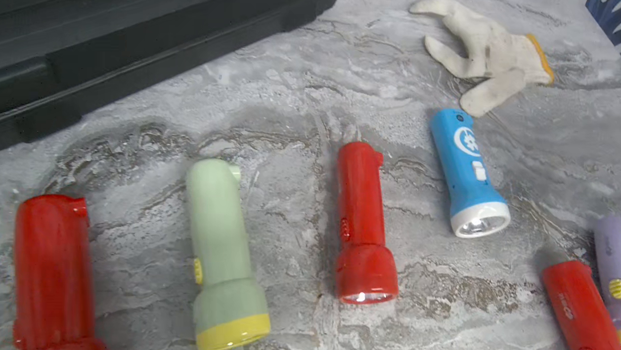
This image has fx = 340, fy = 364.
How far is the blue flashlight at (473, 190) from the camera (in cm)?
30.6
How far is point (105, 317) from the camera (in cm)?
22.2
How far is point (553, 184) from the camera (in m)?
0.372
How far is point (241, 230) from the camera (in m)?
0.235
